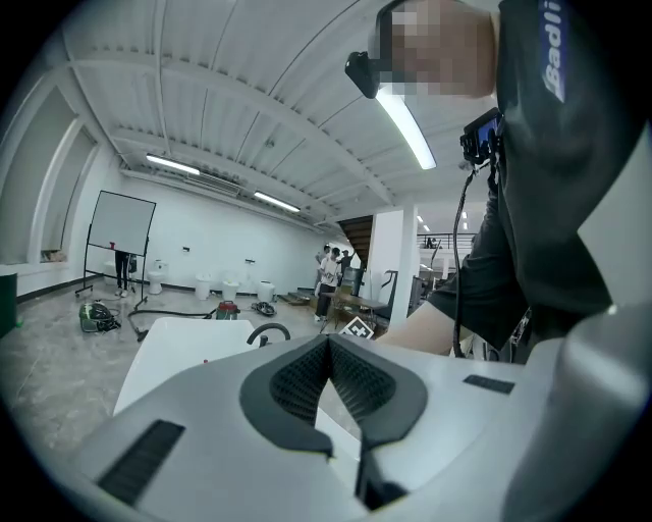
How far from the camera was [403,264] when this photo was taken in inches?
109.36

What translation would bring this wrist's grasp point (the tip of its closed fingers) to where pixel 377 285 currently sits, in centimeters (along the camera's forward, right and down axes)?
(348.9, 121.8, 55.7)

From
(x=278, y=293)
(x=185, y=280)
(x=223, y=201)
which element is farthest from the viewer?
(x=278, y=293)

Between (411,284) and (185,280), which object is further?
(185,280)

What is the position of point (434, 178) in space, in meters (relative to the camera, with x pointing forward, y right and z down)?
(2.174, 1.878, -1.434)

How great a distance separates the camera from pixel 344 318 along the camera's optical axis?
3.61 meters

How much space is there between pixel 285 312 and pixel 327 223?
10.700 feet

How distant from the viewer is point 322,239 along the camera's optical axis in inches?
241.23

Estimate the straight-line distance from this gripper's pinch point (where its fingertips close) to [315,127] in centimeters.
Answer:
238.1

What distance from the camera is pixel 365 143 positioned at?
1837 mm

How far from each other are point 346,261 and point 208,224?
4.05 meters

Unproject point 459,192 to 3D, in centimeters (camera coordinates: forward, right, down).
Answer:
(206.9, 234.1, -121.2)

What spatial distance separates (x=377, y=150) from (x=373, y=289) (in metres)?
2.86

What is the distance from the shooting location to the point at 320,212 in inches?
180.03

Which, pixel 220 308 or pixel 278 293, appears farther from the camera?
pixel 278 293

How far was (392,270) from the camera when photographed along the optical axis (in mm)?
3700

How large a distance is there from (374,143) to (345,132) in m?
0.43

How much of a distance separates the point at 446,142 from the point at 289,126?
200.1cm

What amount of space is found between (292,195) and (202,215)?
258.9 cm

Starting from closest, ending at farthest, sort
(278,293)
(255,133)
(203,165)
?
(255,133), (203,165), (278,293)

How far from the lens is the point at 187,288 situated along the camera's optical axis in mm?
3254

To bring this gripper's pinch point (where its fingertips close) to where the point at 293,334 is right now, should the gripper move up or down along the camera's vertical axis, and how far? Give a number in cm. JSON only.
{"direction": "down", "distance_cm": 121.0}

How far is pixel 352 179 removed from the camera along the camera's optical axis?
2796 millimetres

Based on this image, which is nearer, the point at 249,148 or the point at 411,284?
the point at 249,148

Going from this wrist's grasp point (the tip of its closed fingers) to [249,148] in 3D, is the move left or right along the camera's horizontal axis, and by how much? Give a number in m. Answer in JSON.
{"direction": "left", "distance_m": 1.357}

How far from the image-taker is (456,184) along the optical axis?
207.5cm

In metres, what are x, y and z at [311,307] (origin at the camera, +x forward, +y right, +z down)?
(4.444, -0.466, 1.386)
